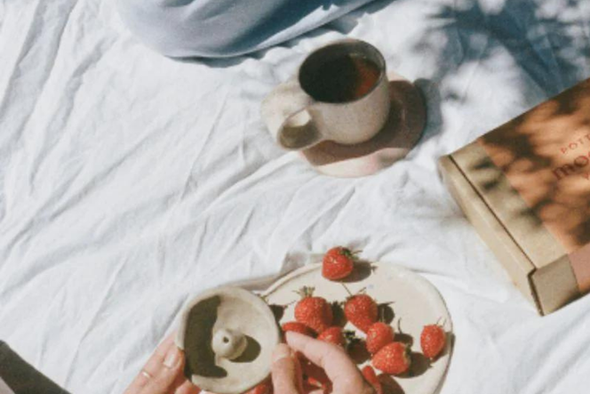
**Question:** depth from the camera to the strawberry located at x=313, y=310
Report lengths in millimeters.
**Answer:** 1367 mm

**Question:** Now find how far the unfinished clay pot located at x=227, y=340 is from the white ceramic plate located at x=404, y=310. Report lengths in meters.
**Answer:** 0.219 m

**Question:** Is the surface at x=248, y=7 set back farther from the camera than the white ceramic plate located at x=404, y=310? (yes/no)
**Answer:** Yes

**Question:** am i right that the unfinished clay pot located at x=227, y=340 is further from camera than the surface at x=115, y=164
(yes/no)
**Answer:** No

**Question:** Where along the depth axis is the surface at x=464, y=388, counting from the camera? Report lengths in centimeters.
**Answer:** 133.4 cm

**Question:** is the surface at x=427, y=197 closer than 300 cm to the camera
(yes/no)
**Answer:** Yes

